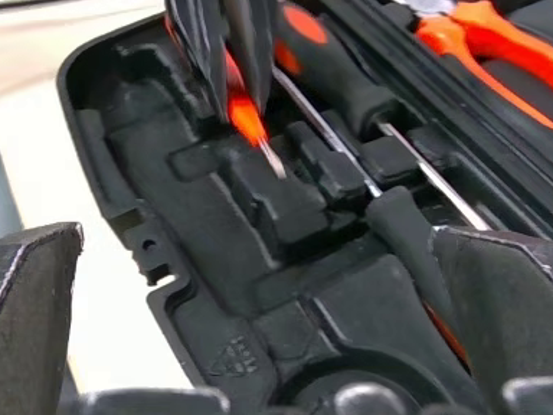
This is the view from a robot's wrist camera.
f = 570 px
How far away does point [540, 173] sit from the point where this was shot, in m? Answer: Point [540, 173] sits about 0.223 m away.
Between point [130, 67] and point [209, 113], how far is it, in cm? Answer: About 5.2 cm, straight-line.
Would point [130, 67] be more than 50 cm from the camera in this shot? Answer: no
